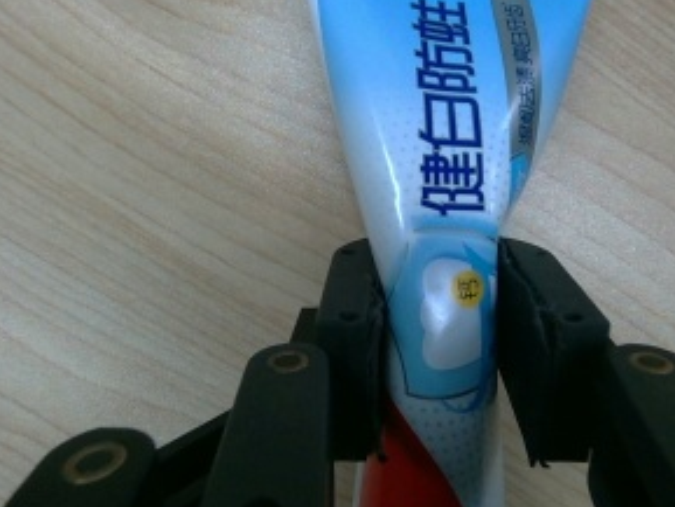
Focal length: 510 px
Input: Distance from camera: which is greater, pixel <38, 108> or pixel <458, 169>?
(A) pixel <38, 108>
(B) pixel <458, 169>
Output: A
Input: Report the depth value at the tube at <442, 143>.
(A) 8 centimeters
(B) 15 centimeters
(C) 29 centimeters
Output: A
Input: If I'm looking through this camera, how far away is pixel <36, 335>?
(A) 12 centimeters
(B) 6 centimeters
(C) 54 centimeters
(D) 26 centimeters
Output: A
